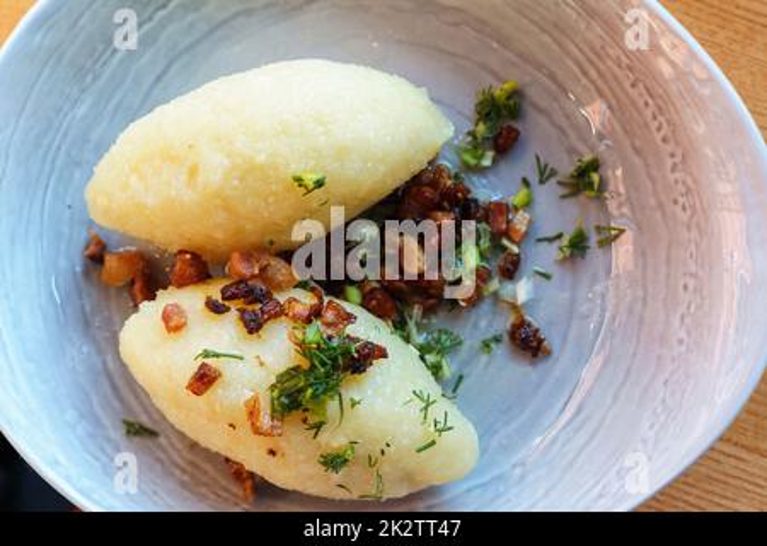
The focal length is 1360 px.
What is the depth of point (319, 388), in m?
0.40
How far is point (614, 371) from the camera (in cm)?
45.3
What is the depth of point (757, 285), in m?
0.43
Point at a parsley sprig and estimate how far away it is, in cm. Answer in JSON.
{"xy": [314, 374], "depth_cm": 40.2}
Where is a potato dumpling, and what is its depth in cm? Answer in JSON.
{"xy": [259, 156], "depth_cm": 41.2}
